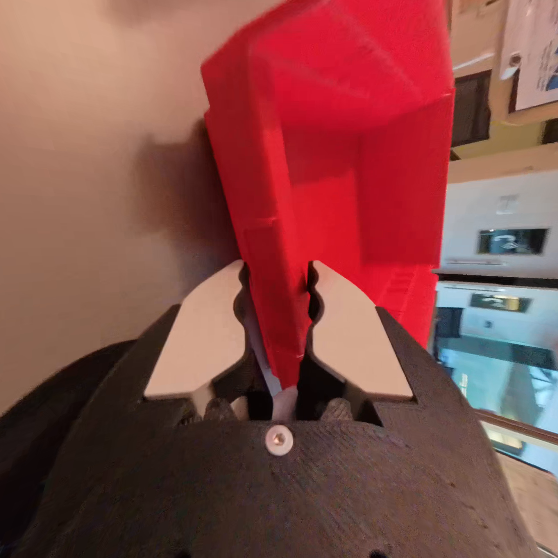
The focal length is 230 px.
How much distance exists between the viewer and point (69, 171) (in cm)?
8.4

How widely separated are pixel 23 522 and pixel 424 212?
381 mm

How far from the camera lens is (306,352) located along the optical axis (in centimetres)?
7.6

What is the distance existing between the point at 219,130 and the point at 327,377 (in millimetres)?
107

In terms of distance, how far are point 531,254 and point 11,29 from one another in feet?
17.87

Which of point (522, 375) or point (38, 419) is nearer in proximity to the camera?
point (38, 419)

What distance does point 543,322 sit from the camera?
405.2 centimetres

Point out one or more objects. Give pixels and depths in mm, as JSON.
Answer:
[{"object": "red bin", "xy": [347, 151], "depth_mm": 267}, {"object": "tabletop", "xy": [90, 151], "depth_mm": 89}]

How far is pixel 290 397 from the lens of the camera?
134 millimetres

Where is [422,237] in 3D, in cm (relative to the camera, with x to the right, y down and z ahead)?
(19.0, -5.5, 31.0)

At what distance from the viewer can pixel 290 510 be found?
4.1cm

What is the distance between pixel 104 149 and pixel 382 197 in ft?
1.02

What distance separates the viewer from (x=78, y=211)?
0.286 feet

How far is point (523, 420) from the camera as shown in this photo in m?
4.45

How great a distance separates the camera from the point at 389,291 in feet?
0.89

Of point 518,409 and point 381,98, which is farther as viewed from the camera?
point 518,409

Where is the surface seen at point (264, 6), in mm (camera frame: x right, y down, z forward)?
(-10, -182, 157)

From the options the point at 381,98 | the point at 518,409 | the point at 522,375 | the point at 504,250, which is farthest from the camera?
the point at 518,409
